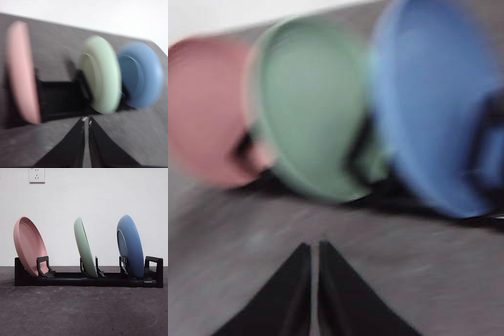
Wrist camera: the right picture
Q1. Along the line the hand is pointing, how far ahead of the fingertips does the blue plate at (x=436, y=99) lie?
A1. About 0.281 meters.

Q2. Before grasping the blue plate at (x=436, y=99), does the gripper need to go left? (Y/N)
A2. N.

